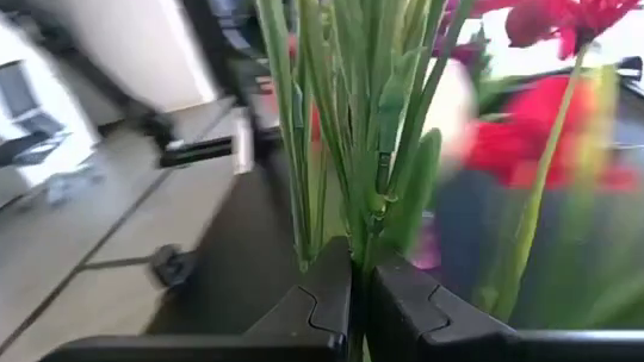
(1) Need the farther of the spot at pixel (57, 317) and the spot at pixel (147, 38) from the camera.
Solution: the spot at pixel (147, 38)
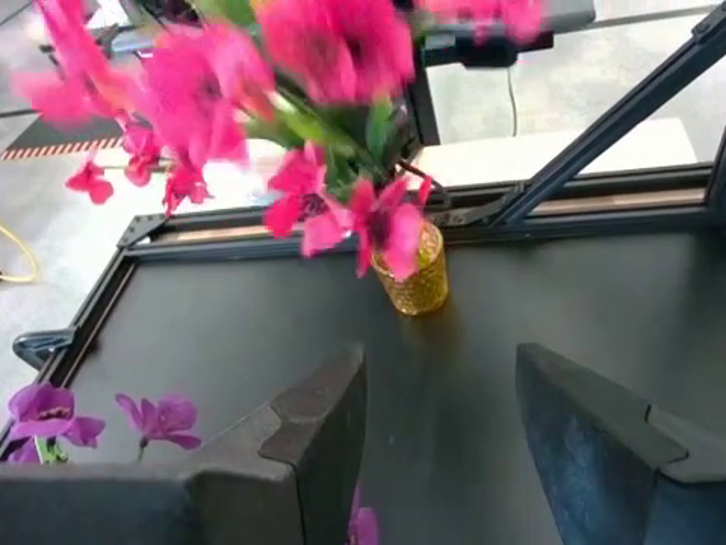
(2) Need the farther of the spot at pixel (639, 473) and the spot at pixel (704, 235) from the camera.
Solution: the spot at pixel (704, 235)
